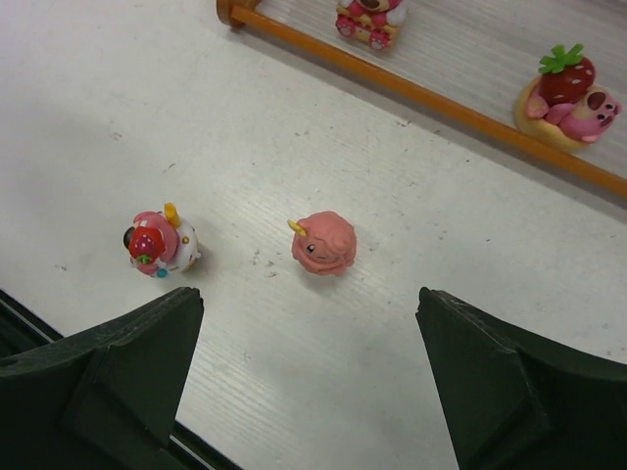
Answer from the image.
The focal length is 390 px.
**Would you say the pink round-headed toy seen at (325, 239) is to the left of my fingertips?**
no

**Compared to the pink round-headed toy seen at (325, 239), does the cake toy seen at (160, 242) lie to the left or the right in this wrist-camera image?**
left

